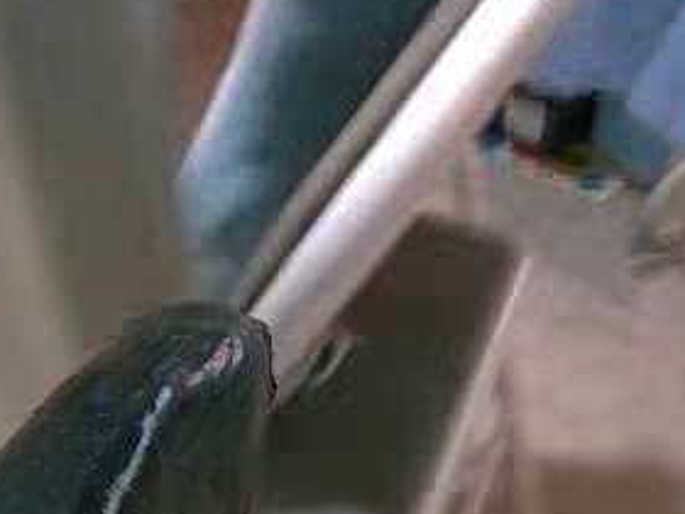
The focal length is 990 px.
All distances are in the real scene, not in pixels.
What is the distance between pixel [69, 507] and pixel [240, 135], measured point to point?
33.6 centimeters
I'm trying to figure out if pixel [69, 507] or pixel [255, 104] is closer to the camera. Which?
pixel [69, 507]
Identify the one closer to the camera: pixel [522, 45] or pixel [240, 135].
pixel [522, 45]
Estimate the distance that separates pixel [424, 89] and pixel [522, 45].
3.2 centimeters
